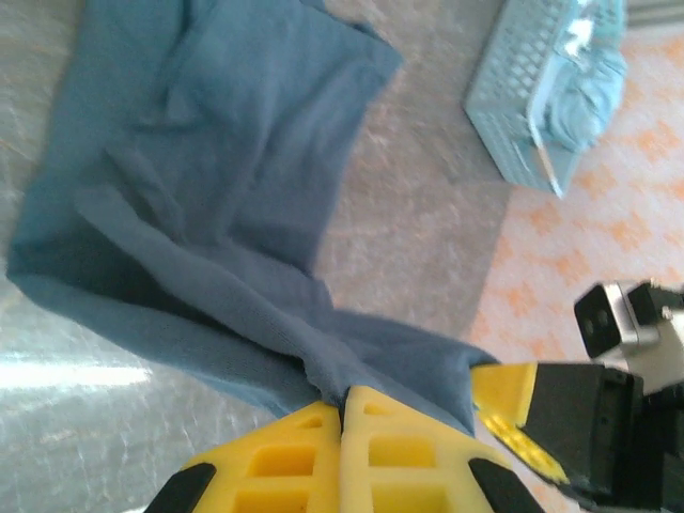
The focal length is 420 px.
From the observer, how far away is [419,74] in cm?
42.4

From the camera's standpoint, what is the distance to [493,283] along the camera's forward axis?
0.70 m

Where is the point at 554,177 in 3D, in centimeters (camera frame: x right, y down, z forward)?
(28.0, -10.2, 53.7)

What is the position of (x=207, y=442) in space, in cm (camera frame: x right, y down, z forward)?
(-10.3, 14.9, 33.5)

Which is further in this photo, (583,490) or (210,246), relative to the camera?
(210,246)

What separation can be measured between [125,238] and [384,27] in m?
0.29

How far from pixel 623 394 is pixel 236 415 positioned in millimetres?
275

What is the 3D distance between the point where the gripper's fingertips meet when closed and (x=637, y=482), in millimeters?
173

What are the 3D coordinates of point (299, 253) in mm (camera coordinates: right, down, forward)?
(-30, -3, 344)

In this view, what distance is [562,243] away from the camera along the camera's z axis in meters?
0.68

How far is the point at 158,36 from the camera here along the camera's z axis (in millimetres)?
234

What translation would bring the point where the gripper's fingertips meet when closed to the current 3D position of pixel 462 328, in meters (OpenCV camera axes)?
(0.192, 0.074, 0.551)

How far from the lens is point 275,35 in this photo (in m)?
0.28

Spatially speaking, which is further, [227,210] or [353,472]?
[227,210]

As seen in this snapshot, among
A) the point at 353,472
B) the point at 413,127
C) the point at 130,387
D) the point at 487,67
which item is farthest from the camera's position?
the point at 487,67

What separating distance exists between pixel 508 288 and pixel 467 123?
1.068 ft

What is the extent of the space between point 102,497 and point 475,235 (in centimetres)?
51.7

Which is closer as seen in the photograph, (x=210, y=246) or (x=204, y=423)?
(x=210, y=246)

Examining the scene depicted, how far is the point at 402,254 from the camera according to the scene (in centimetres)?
47.7

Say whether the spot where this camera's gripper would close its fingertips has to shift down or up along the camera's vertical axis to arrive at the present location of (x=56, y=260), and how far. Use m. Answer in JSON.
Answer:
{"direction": "up", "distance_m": 0.033}

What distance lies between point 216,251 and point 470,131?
38.2 cm

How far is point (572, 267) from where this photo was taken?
2.171ft

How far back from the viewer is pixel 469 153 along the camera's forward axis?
536mm

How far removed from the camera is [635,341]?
0.764ft

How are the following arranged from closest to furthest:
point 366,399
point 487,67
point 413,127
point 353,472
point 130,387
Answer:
1. point 353,472
2. point 366,399
3. point 130,387
4. point 413,127
5. point 487,67

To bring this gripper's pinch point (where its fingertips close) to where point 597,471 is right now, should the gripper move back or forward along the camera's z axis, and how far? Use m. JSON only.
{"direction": "forward", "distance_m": 0.102}

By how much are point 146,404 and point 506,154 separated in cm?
50.0
